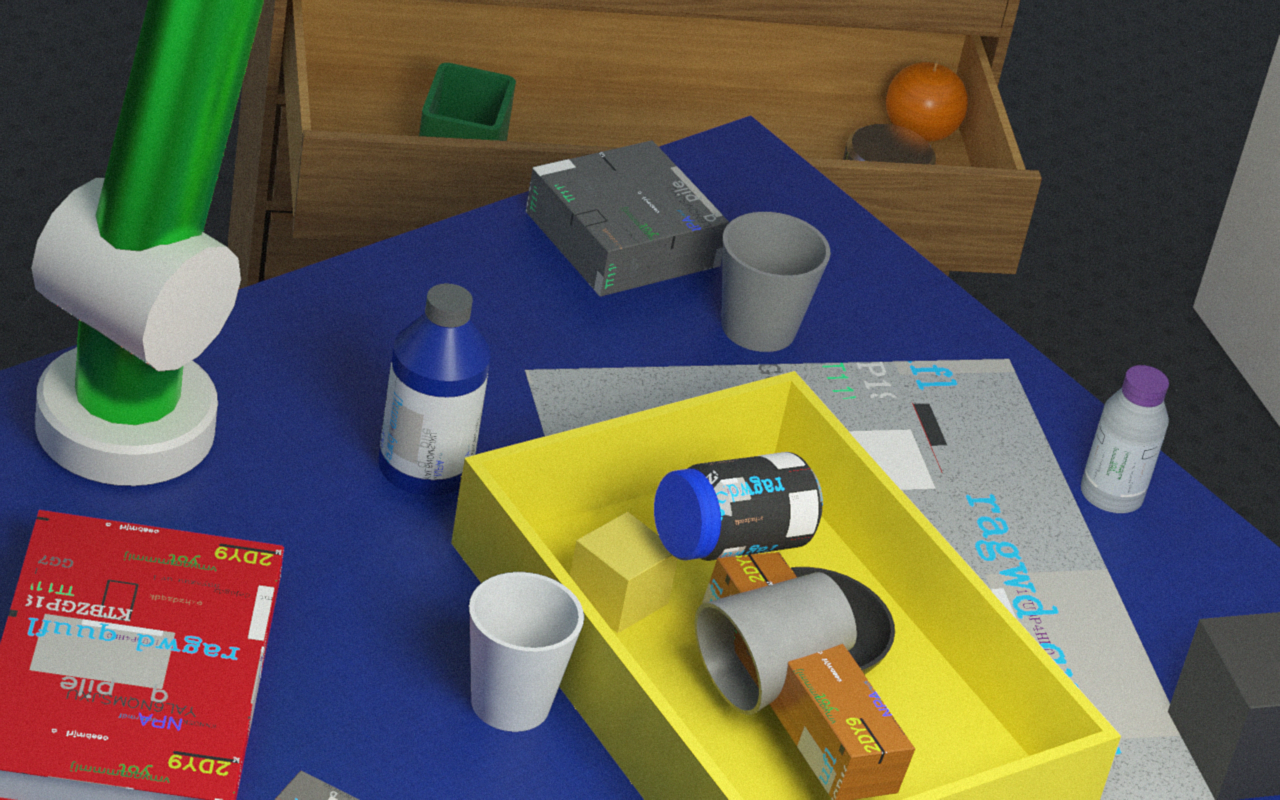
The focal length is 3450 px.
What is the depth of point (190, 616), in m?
2.16
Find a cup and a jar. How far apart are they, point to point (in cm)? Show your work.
Cup: pixel (520, 647), depth ≈ 211.0 cm
Jar: pixel (738, 507), depth ≈ 219.1 cm
Difference across the image ≈ 15.9 cm
Depth difference = 219.1 - 211.0 = 8.1 cm
Straight-line distance = √(difference across the image² + depth difference²) = √(15.9² + 8.1²) = 17.8 cm
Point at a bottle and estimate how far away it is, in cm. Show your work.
Position in the image: (1127, 442)
Edge pixels: (1106, 510), (1150, 367)
Size in pixels = √((1150 - 1106)² + (510 - 367)²) = 150 px
True size ≈ 11.0 cm
Distance from the camera = focal length × true size / size in pixels = 3450 × 11.0 / 150 = 253.0 cm
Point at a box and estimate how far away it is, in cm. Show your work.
Position in the image: (626, 217)
Edge pixels: (547, 236), (705, 197)
Size in pixels = √((705 - 547)² + (236 - 197)²) = 163 px
True size ≈ 12.2 cm
Distance from the camera = focal length × true size / size in pixels = 3450 × 12.2 / 163 = 258.2 cm
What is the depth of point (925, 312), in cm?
257.4
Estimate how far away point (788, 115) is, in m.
3.30
